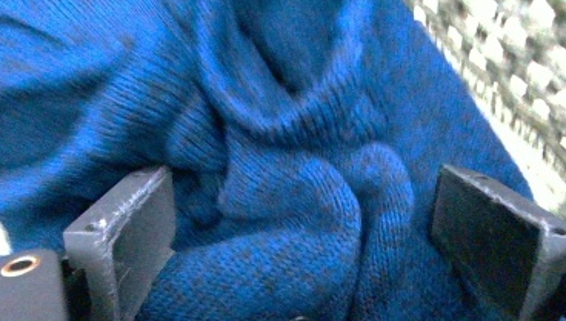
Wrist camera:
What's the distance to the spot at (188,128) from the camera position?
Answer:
100 millimeters from the camera.
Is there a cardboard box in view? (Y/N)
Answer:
N
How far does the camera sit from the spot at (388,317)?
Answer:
The depth is 99 millimeters.
